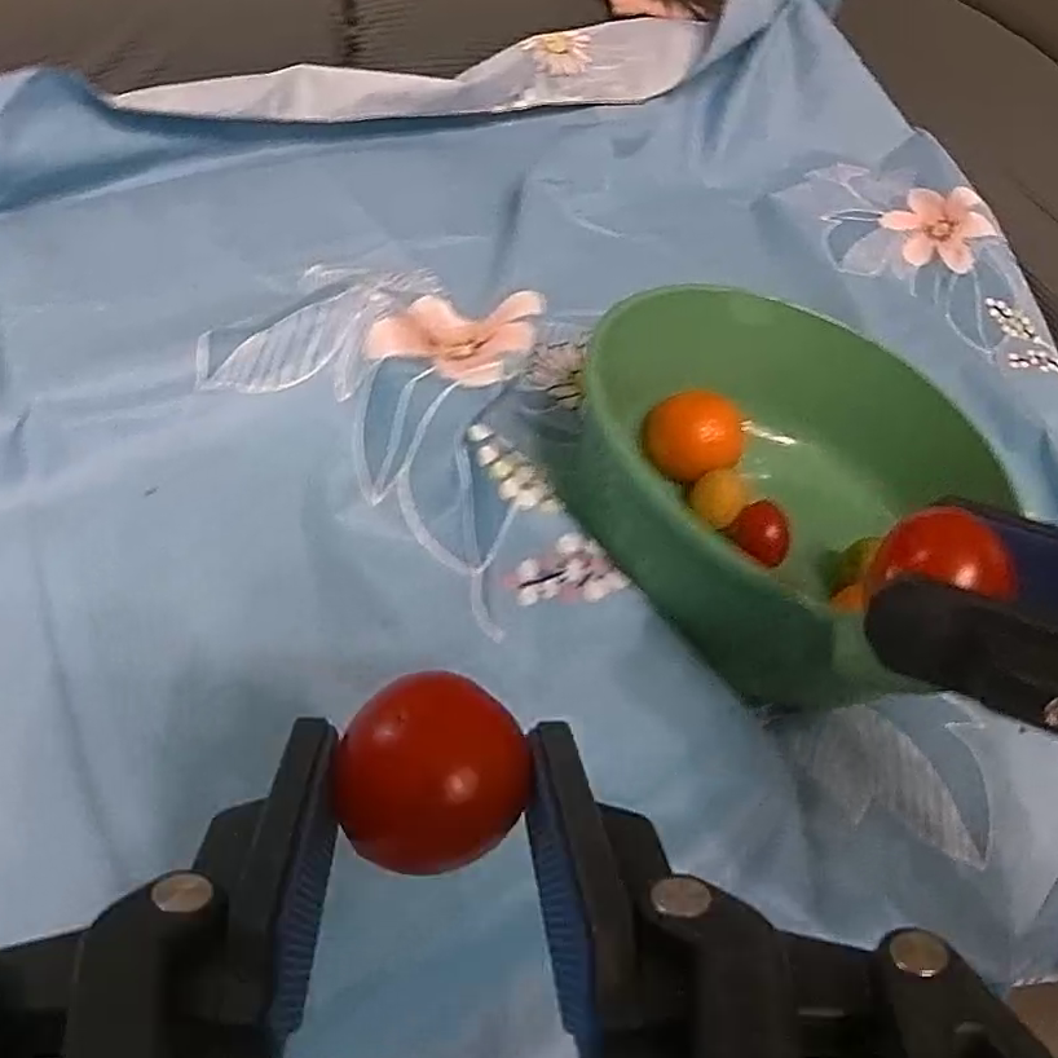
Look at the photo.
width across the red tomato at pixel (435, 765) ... 0.029 m
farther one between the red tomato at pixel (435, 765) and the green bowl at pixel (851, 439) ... the green bowl
